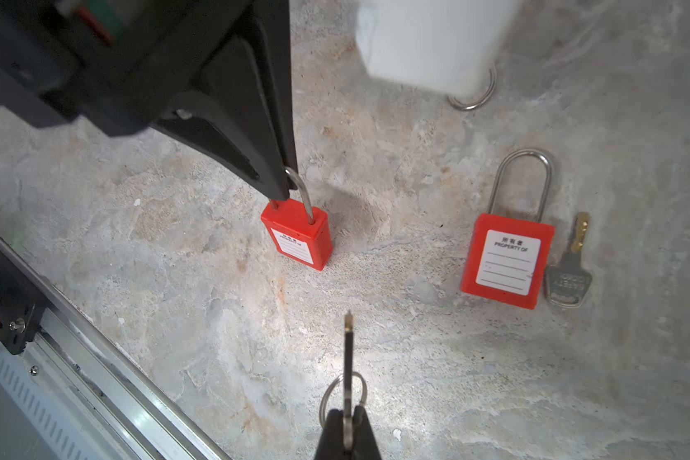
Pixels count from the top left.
Let me know the length of the red padlock at 509,244. Report lengths in meters.

0.093

what's the real distance the red padlock at 509,244 to the silver key at 567,279
Report lengths in meters.

0.043

